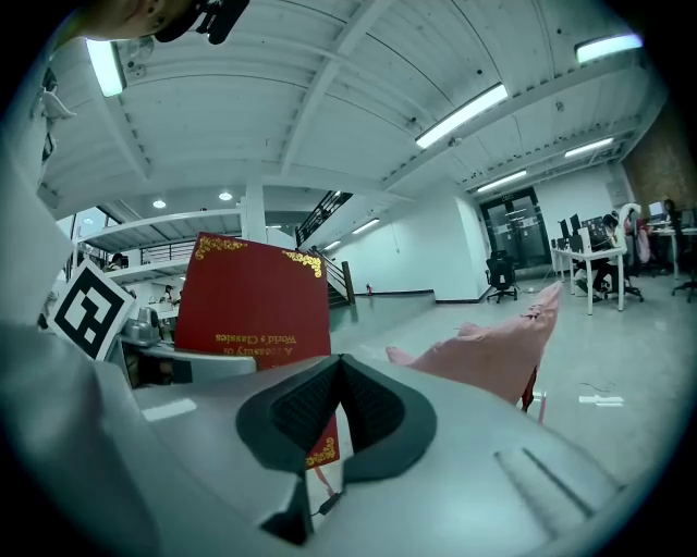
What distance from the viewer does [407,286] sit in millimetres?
4483

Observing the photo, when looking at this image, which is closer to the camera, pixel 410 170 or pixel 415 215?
pixel 410 170

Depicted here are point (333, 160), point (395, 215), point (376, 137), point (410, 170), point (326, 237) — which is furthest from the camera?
point (326, 237)

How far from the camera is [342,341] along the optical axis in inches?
94.00

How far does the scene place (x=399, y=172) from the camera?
279.0 centimetres

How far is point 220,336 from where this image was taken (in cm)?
14.0

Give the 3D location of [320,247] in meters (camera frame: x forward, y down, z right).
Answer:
(6.849, -1.130, -1.090)

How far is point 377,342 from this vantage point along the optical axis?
241.5 centimetres

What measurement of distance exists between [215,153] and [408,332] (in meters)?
3.851

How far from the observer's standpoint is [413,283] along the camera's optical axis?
4.334 m

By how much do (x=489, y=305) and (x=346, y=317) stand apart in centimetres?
290.1

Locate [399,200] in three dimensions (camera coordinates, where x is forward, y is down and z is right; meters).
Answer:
(4.355, -2.105, 1.507)

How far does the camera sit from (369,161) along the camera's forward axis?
249.1 centimetres

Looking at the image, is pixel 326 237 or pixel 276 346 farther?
pixel 326 237

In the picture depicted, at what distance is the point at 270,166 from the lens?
1990 mm

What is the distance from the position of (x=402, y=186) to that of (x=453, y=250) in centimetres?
188.9

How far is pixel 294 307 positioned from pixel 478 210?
6.391 metres

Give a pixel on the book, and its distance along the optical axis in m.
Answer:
[252, 293], 0.172 m
